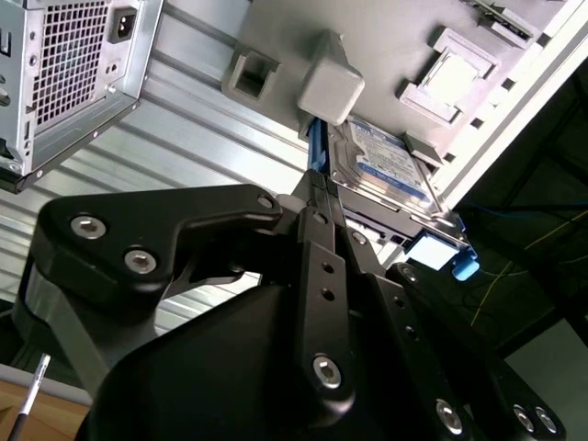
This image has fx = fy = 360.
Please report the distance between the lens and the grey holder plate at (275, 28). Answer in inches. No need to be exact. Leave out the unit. 12
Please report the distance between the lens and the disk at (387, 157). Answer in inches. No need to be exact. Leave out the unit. 11
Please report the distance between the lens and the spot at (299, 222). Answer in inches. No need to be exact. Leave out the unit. 5
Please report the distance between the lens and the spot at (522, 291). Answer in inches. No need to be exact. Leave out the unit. 59
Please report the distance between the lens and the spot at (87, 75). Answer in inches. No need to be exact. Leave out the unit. 10
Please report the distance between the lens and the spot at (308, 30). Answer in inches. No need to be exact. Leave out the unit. 12
